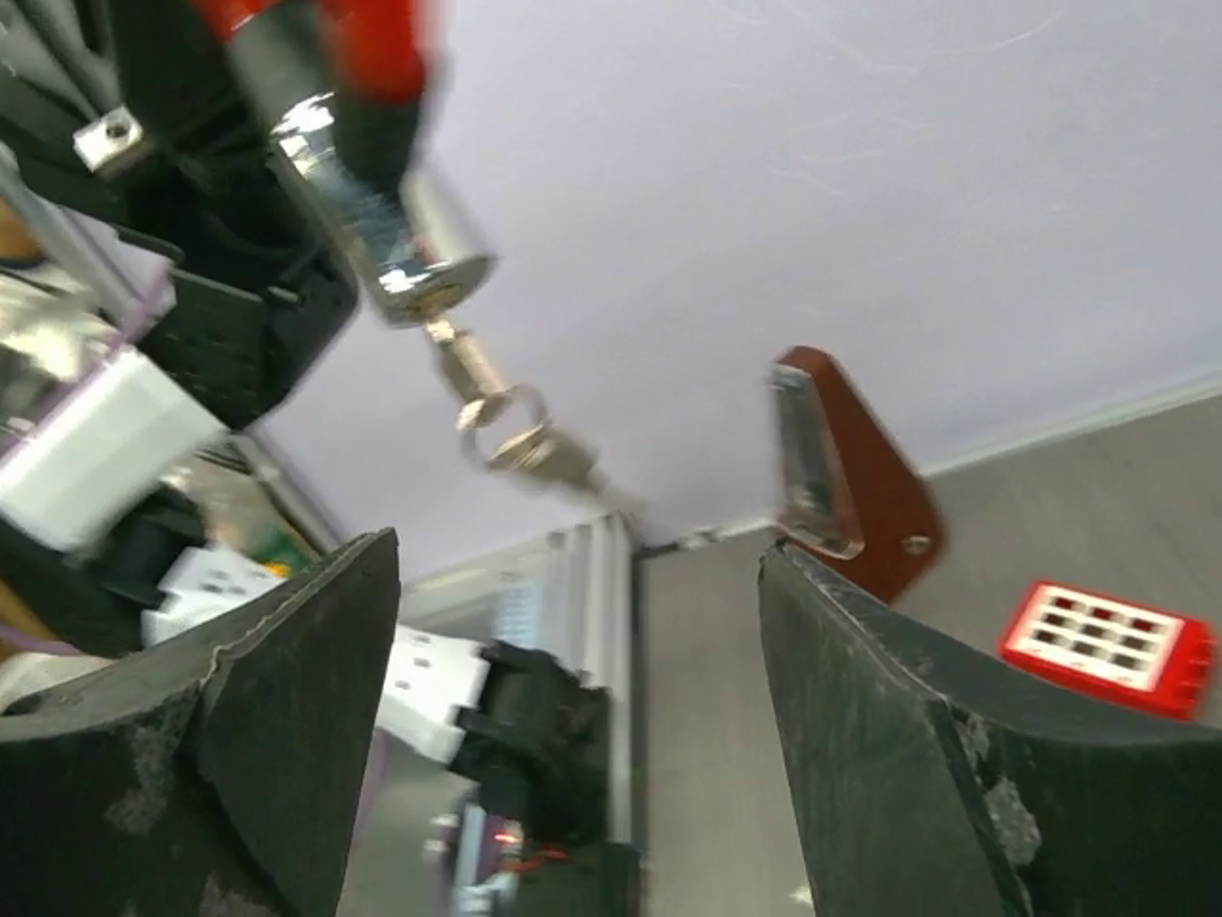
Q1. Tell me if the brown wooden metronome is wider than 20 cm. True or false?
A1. False

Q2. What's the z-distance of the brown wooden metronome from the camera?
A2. 57.9 cm

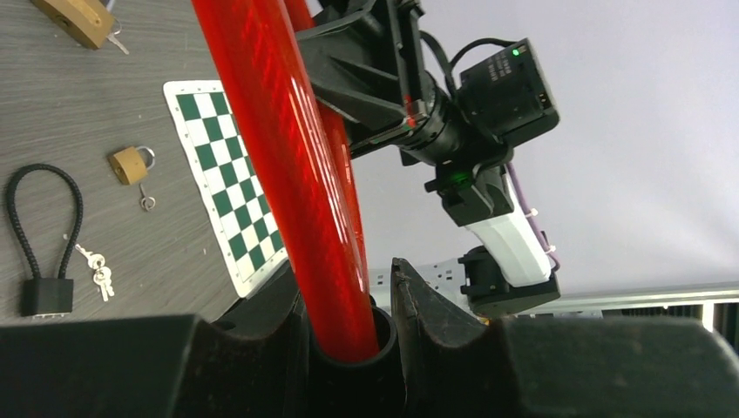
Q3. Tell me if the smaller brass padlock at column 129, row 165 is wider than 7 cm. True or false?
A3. False

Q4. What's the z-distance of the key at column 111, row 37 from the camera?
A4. 43.9 cm

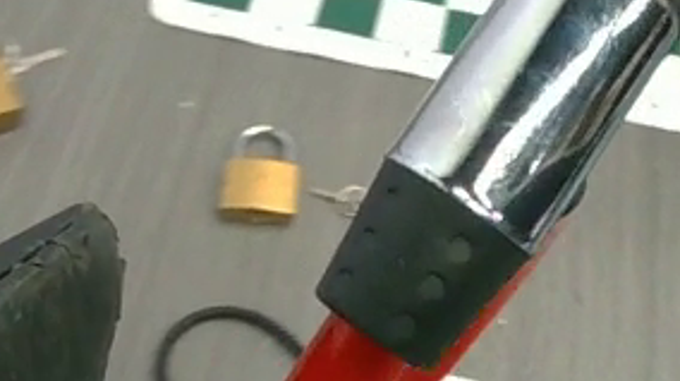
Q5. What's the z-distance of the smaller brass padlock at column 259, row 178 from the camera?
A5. 52.4 cm

